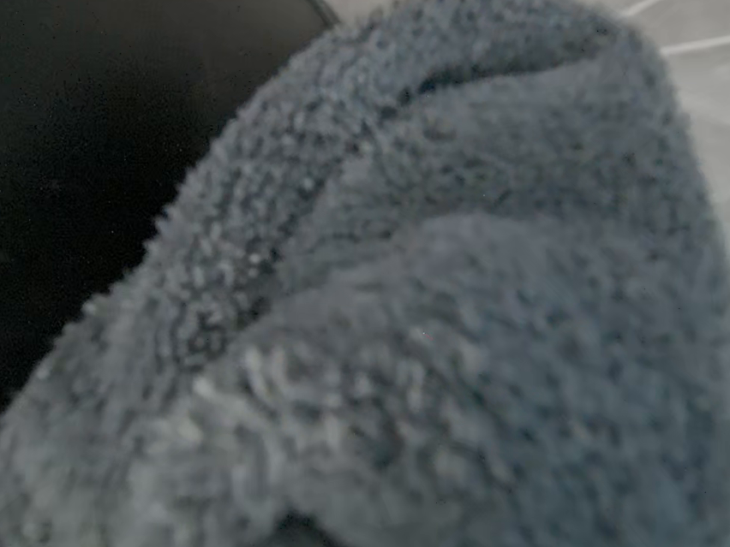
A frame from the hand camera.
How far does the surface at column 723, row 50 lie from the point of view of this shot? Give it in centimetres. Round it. 10
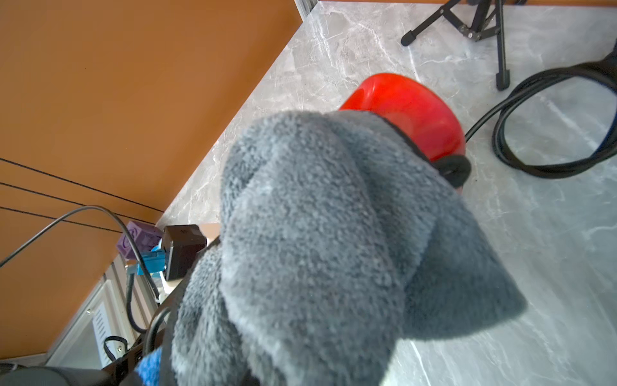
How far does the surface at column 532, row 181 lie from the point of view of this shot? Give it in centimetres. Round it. 24
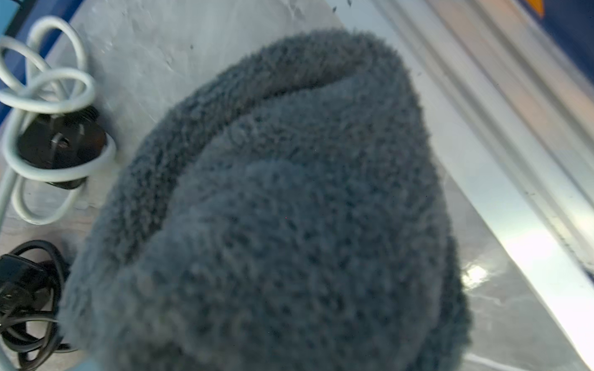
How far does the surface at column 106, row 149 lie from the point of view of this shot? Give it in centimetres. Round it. 18
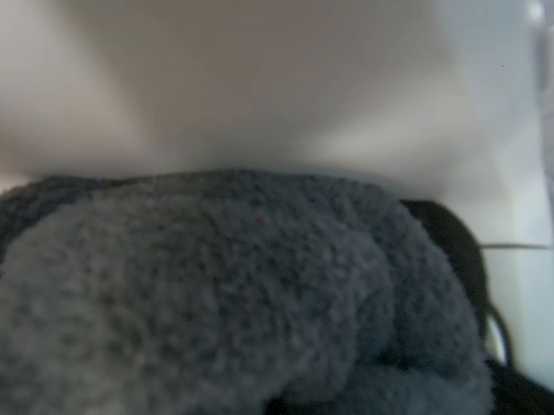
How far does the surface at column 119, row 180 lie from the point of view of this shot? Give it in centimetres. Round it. 6
